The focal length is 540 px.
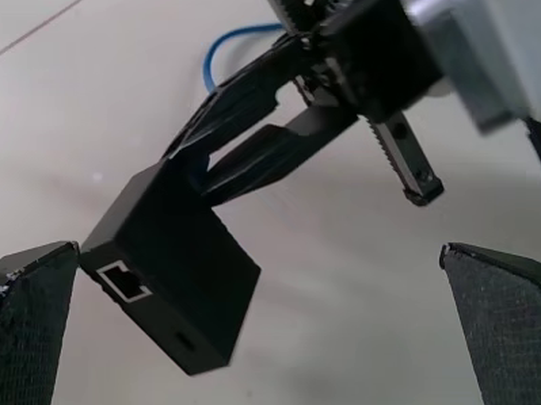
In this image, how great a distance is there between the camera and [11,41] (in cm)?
33.3

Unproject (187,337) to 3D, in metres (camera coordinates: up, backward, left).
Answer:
(-0.037, -0.143, 0.023)

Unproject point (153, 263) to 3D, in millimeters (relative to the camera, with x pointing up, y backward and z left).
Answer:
(-16, -137, 30)

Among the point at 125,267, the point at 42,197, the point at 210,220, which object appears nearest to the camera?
the point at 125,267

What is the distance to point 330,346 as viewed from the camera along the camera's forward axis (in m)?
0.22

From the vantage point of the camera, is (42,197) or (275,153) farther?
(42,197)

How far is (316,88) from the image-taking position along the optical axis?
18.2 cm

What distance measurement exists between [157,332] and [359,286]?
125mm

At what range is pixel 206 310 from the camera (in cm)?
14.7

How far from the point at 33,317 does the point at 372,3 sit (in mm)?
115

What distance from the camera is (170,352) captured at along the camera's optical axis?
147mm

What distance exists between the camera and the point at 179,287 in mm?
141

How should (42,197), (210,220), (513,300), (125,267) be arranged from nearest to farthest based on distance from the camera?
(513,300), (125,267), (210,220), (42,197)

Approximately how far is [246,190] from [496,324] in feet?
0.33

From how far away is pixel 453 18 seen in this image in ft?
0.47

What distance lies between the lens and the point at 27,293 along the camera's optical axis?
74 mm

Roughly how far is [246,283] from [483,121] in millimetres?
84

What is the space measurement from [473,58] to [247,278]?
89 millimetres

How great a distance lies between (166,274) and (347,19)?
0.08 m

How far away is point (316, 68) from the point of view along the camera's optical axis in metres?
0.17

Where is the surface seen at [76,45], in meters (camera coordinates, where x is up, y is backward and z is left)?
(0.105, -0.346, 0.129)

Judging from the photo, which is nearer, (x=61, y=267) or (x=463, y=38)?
(x=61, y=267)
